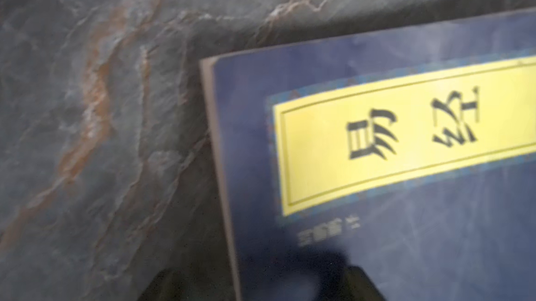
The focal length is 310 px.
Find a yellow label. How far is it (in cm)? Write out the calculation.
Position in the image: (360, 137)
Edge pixels: (404, 76), (429, 175)
Span in the image = sqrt((429 - 404)^2 + (175 - 76)^2) = 102 px
True span ≈ 3.0 cm
Depth = focal length * true span / span in the image = 310 * 3.0 / 102 = 9.1 cm
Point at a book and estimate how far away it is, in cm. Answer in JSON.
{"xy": [468, 157], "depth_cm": 9.8}
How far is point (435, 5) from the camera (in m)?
0.107
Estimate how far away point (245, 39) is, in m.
0.098
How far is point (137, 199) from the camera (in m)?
0.096
